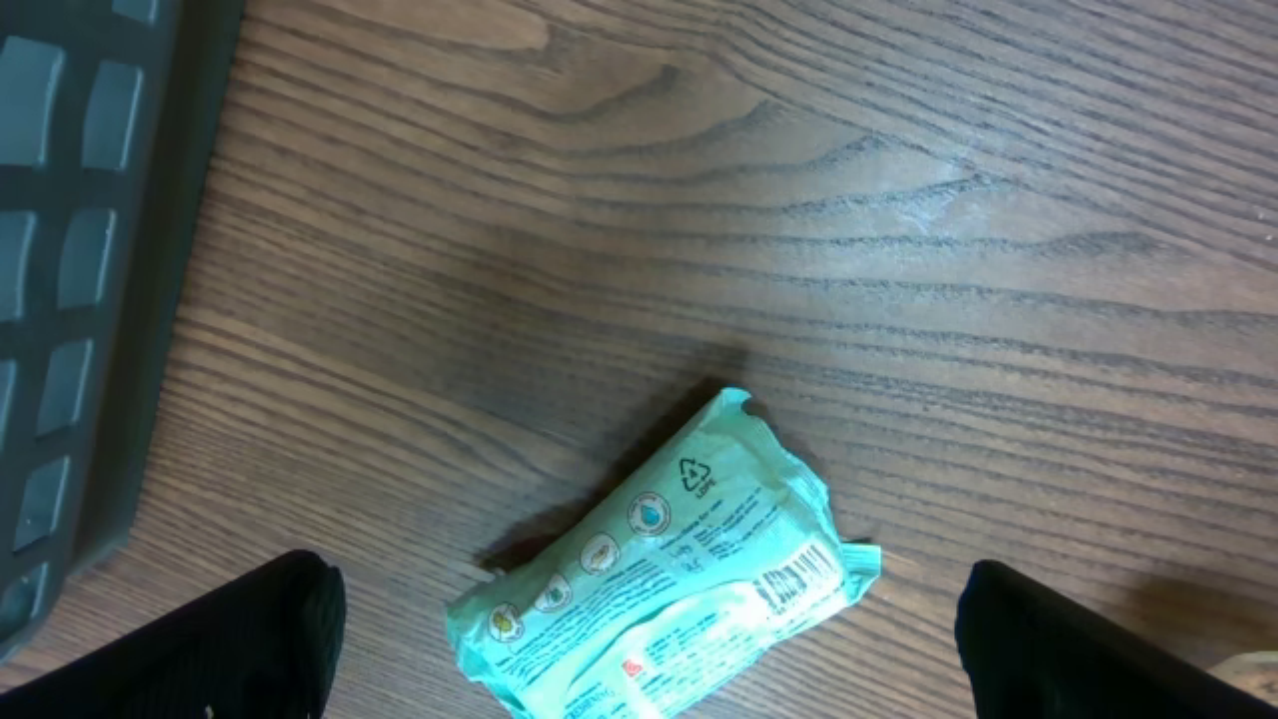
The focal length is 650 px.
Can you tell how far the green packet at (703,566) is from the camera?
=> It's about 19.3 centimeters away.
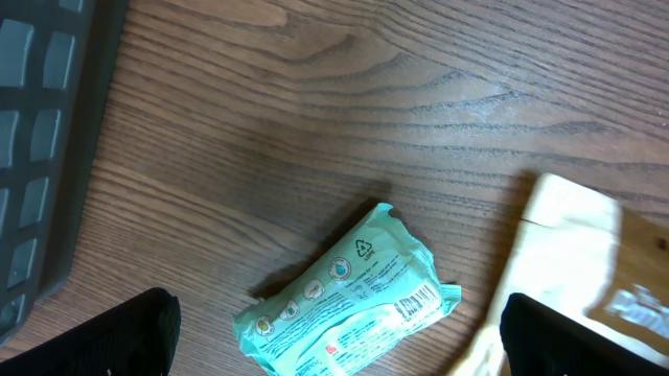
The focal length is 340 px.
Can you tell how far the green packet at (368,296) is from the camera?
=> It's about 19.3 centimeters away.
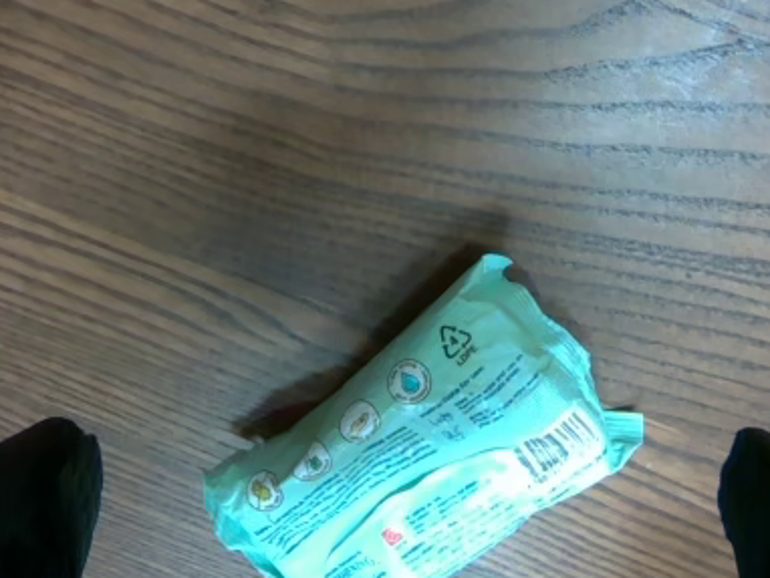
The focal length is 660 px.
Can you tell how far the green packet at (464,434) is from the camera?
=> It's about 19.3 centimeters away.
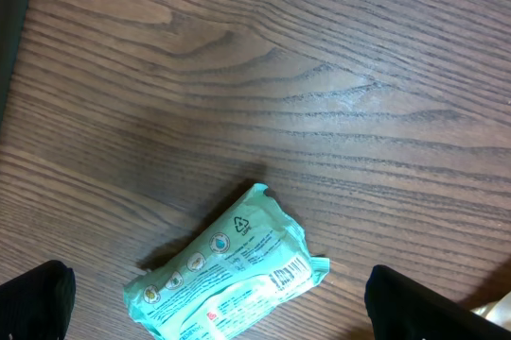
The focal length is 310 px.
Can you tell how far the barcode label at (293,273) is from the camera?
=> It's about 19.7 centimeters away.
